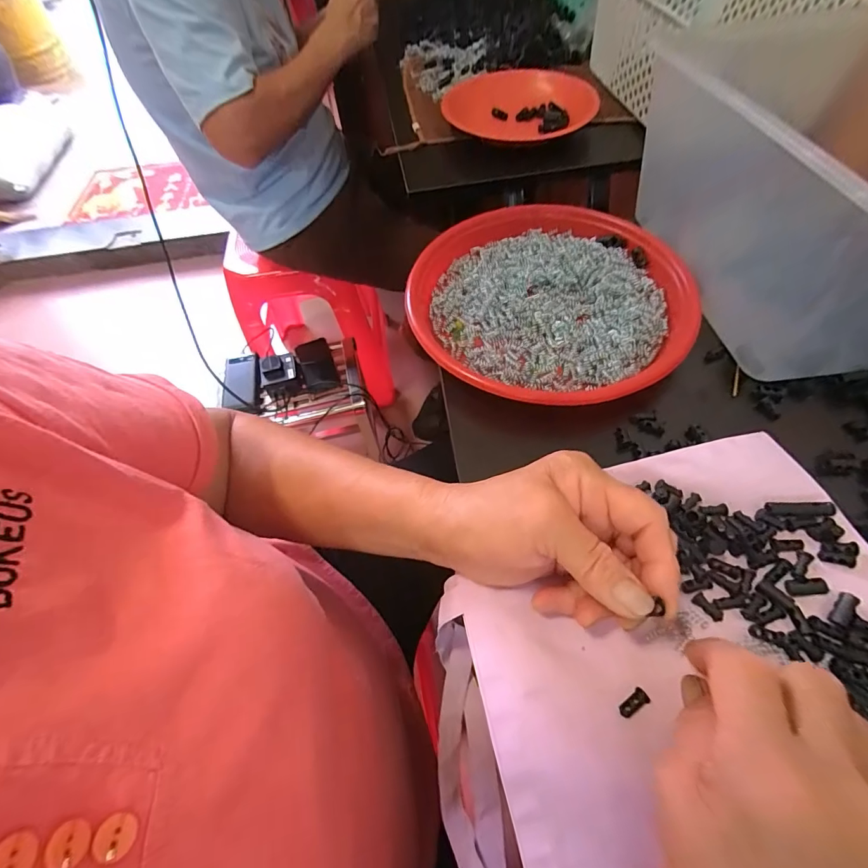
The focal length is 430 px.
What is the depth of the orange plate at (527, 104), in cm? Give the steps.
Endpoints: (440, 109), (599, 103)
Actual size ≈ 21.4 cm
Apparent size = sqrt((599 - 440)^2 + (109 - 103)^2) = 159 px
Distance from the camera = focal length * actual size / apparent size = 430 * 21.4 / 159 = 57.9 cm
